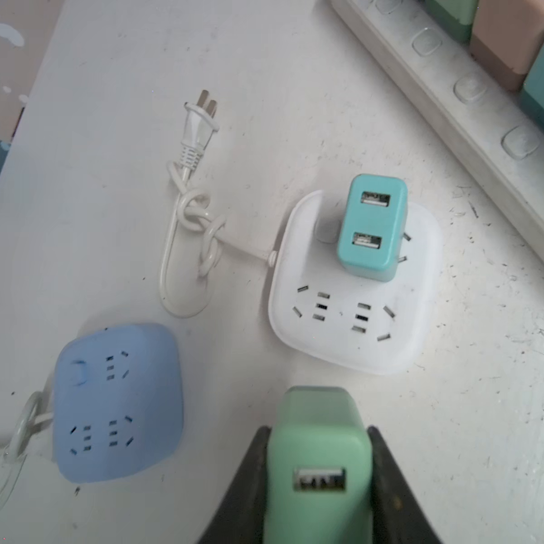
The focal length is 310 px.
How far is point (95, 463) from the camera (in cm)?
21.5
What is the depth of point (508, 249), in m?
0.19
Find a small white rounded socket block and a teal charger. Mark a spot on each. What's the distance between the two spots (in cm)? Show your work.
Small white rounded socket block: at (360, 322), depth ≈ 17.5 cm
Teal charger: at (371, 231), depth ≈ 13.5 cm
Difference in the image plane ≈ 4.4 cm
Depth difference = 17.5 - 13.5 = 4.0 cm
Distance = √(difference in the image plane² + depth difference²) = √(4.4² + 4.0²) = 5.9 cm
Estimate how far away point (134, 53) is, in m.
0.32
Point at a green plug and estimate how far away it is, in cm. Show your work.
Location: (317, 443)
Opposite edges: (267, 465), (371, 465)
Size in the image = 371 - 267 = 104 px
Actual size ≈ 2.5 cm
Distance = focal length · actual size / size in the image = 310 · 2.5 / 104 = 7.5 cm
